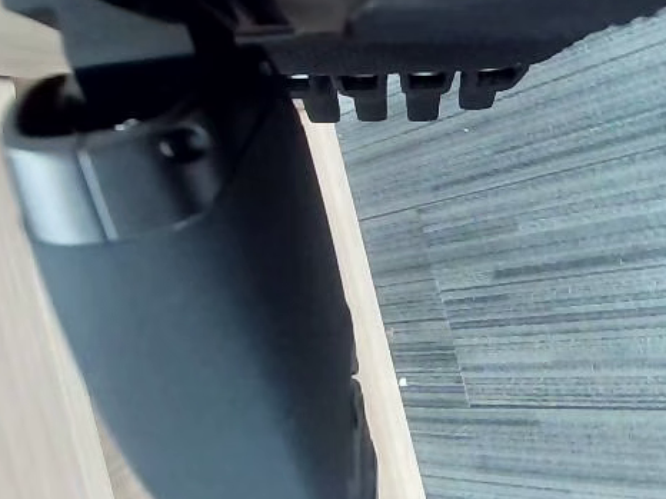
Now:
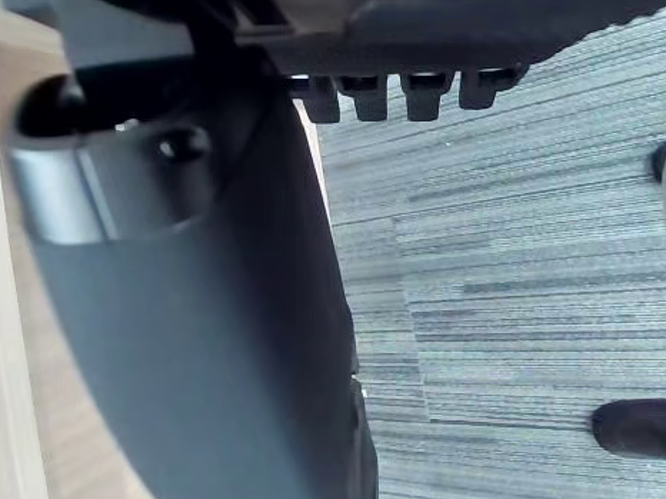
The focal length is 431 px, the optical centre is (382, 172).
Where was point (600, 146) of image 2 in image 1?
[624, 119]
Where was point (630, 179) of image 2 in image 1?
[658, 150]
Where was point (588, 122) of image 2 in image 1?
[608, 95]
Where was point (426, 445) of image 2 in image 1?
[470, 429]
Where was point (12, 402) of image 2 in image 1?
[70, 408]
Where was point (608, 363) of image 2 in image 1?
[648, 340]
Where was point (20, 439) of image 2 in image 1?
[81, 441]
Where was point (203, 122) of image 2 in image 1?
on the gripper
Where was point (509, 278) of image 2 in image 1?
[539, 260]
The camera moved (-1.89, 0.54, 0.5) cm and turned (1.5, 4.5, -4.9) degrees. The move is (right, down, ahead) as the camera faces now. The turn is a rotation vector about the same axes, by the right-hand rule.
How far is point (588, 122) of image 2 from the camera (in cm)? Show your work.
Match in image 1: (608, 95)
Lens distortion: small
Corrected for the turn = (608, 95) rotated by (-1.5, -4.5, 4.9) degrees = (571, 127)
Shift in x = 571 - 588 = -17 px
Pixels from centre = 571 - 382 = 189 px
Depth = (focal length · move right - pixels from centre · move ahead) / shift = (431 · (-1.89) - 189 · 0.5) / (-17) = (-814.59 - 94.5) / (-17) = -909.09 / (-17) = 53.5 cm
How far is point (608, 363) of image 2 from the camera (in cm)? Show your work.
Match in image 1: (648, 340)
Lens distortion: small
Corrected for the turn = (648, 340) rotated by (-1.5, -4.5, 4.9) degrees = (591, 366)
Shift in x = 591 - 608 = -17 px
Pixels from centre = 591 - 382 = 209 px
Depth = (focal length · move right - pixels from centre · move ahead) / shift = (431 · (-1.89) - 209 · 0.5) / (-17) = (-814.59 - 104.5) / (-17) = -919.09 / (-17) = 54.1 cm
